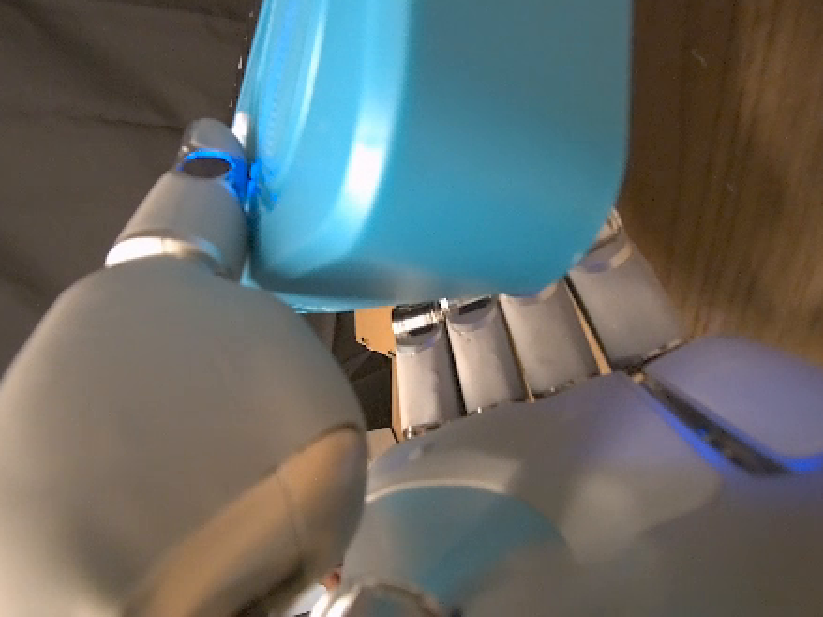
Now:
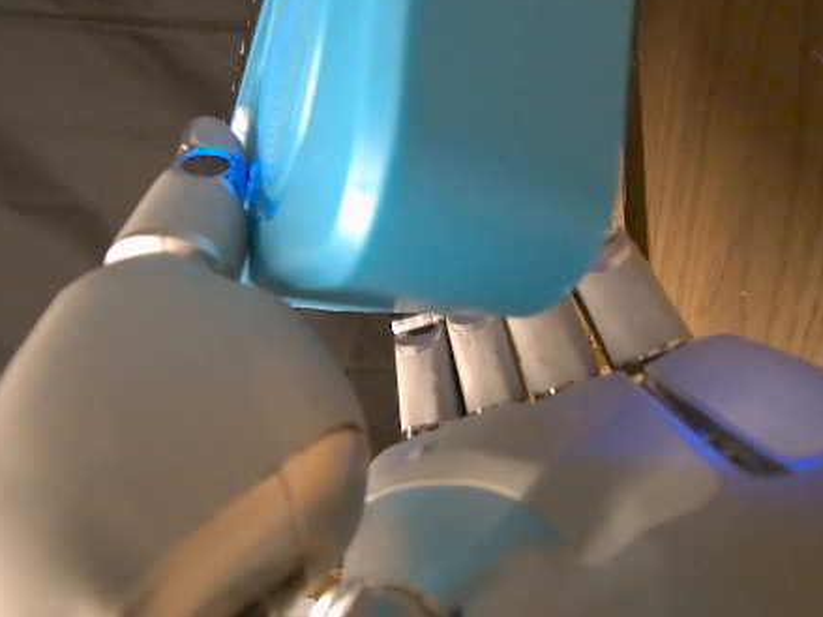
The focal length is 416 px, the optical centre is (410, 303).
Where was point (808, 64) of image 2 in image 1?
[688, 65]
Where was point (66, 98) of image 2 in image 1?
out of view
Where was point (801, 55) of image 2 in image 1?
[682, 55]
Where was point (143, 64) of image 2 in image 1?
[20, 36]
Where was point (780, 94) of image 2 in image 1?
[664, 96]
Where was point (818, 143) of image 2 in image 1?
[698, 147]
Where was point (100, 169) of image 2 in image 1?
out of view
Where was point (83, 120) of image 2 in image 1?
out of view
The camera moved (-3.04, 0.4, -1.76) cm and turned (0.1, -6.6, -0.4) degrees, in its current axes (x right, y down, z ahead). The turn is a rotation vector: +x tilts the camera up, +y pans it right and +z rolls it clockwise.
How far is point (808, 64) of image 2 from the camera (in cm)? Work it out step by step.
In image 1: (688, 65)
Lens distortion: small, but non-square pixels can throw off triangulation
Depth ≈ 14.8 cm
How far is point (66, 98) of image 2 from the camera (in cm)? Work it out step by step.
In image 1: out of view, so can't triangulate
Depth ≈ 45.6 cm
